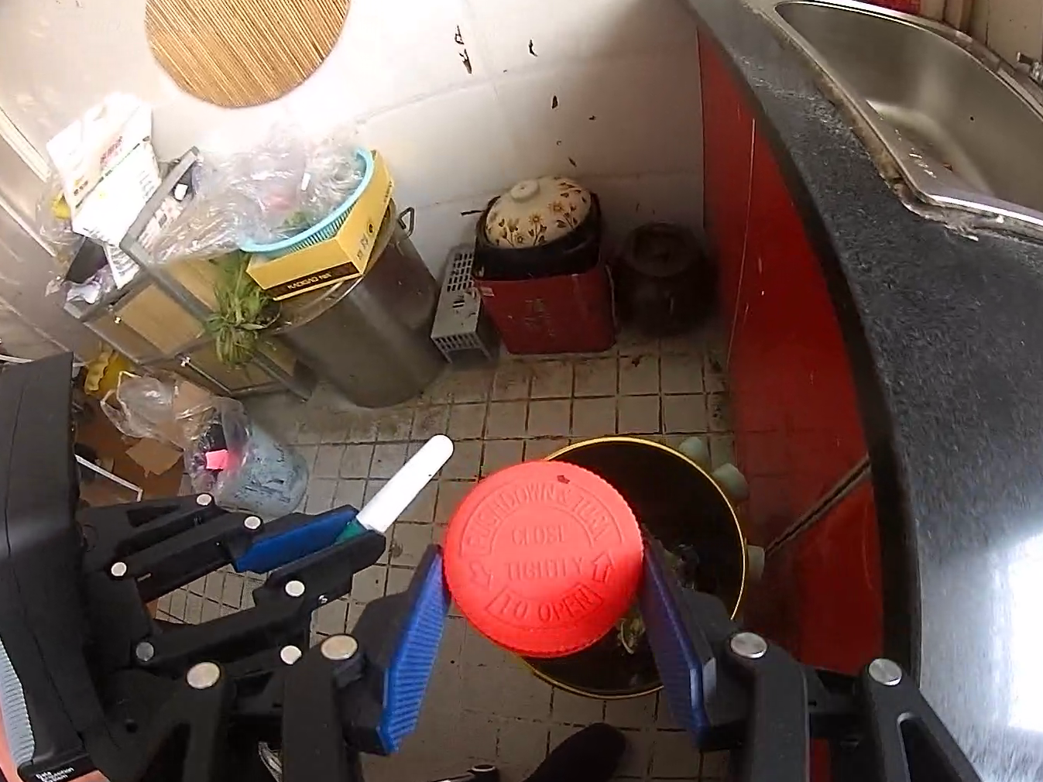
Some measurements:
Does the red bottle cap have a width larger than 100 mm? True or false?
false
